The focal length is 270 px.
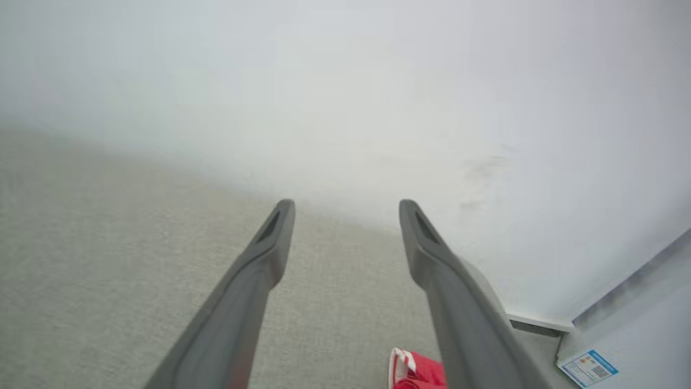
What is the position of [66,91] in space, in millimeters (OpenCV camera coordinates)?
(-548, -197, 489)

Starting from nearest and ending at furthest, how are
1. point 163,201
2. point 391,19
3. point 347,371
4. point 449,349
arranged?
point 449,349, point 347,371, point 163,201, point 391,19

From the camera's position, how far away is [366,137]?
50.9 centimetres

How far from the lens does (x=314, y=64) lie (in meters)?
0.45

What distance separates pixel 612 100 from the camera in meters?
0.45

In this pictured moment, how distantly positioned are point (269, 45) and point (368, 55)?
16.6cm

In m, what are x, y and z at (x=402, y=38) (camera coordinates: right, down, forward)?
(0.094, -0.245, 0.419)

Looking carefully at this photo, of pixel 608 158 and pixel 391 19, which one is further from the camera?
pixel 608 158

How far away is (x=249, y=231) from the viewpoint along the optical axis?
0.34 m

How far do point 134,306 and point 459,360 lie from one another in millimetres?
276

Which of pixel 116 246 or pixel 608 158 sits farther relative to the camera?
pixel 608 158

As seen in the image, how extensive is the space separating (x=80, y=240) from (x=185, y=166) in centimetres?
33.2

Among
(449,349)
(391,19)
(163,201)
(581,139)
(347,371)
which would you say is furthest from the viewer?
(581,139)

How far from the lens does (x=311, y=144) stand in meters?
0.52

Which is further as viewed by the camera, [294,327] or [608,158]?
[608,158]

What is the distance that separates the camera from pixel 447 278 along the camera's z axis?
0.240ft

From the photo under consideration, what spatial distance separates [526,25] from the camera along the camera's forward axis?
0.40 meters

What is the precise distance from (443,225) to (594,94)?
0.37m

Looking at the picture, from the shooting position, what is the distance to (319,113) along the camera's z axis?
0.49 meters

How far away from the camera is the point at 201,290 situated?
0.26m

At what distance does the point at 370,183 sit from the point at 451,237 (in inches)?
9.77

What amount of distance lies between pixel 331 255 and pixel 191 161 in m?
0.40

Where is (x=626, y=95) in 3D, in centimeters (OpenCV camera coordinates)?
(50.3, -17.0, 44.1)
